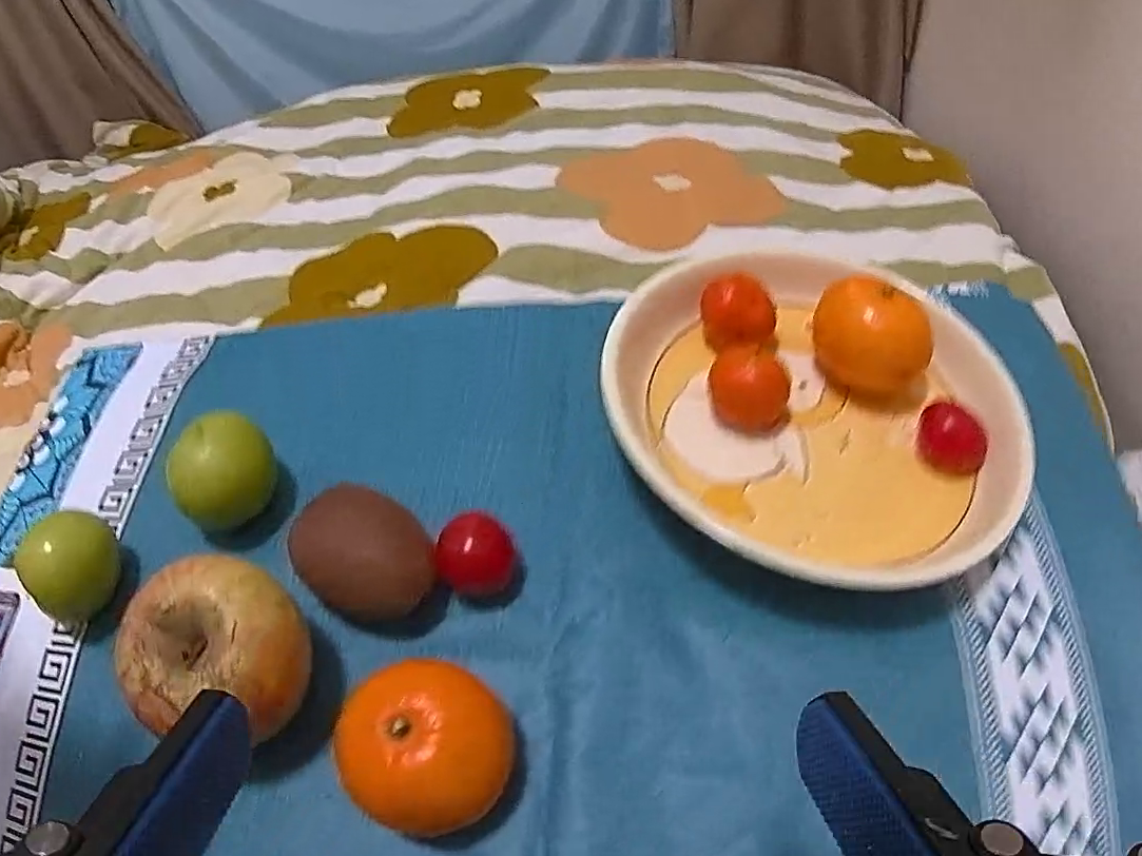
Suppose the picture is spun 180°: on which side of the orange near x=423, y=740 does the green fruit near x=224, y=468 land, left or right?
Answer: right
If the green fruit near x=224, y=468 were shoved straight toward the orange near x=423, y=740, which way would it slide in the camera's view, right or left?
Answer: right
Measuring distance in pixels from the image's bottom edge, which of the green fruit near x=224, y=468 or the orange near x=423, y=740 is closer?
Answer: the orange
